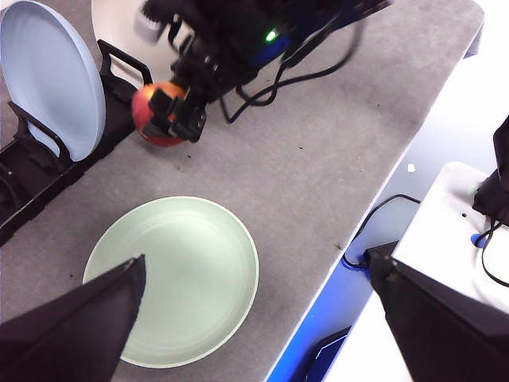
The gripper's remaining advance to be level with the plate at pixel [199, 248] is 29.1 centimetres.
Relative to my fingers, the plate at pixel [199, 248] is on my left.
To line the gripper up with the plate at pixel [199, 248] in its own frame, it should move 7.8 centimetres to the left and 15.8 centimetres down.
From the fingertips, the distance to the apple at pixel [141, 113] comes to 30.8 centimetres.
